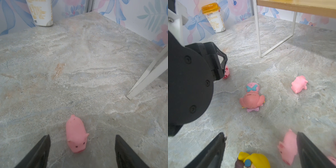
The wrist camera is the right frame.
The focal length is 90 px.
the yellow-haired doll at 255,159 forward distance from tips along the gripper's axis: 1.8cm
the yellow-haired doll at 255,159 left/right of gripper: Left
the pig at 288,145 target offset from the gripper tips: Right by 4.2cm, down by 6.6cm and forward by 3.5cm
